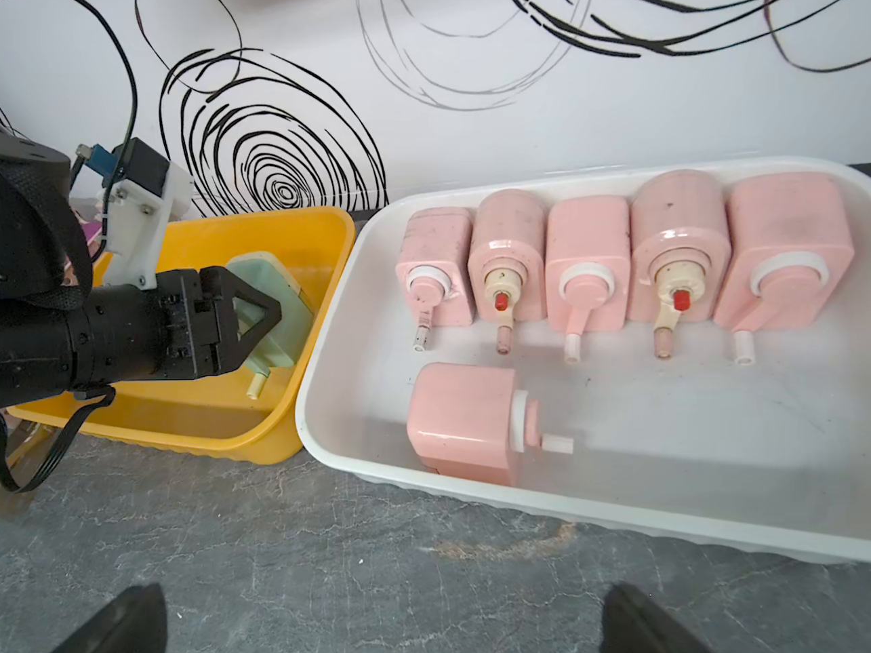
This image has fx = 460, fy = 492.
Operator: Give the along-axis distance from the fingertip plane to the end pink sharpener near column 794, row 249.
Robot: 0.196 m.
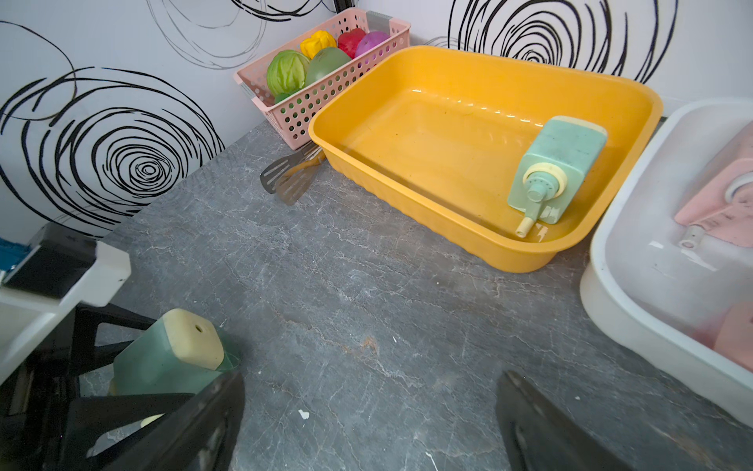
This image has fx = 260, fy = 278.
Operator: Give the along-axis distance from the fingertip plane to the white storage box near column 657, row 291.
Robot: 0.125 m.
